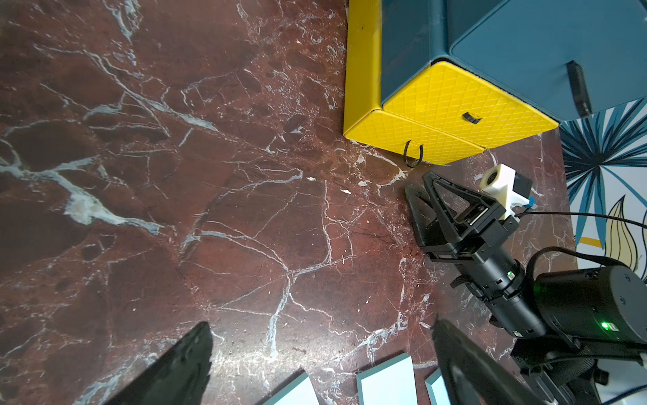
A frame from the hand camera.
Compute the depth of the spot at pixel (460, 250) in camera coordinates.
0.256m
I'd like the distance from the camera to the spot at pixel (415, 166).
0.349m
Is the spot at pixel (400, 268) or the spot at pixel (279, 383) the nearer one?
the spot at pixel (279, 383)
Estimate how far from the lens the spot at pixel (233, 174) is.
0.236m
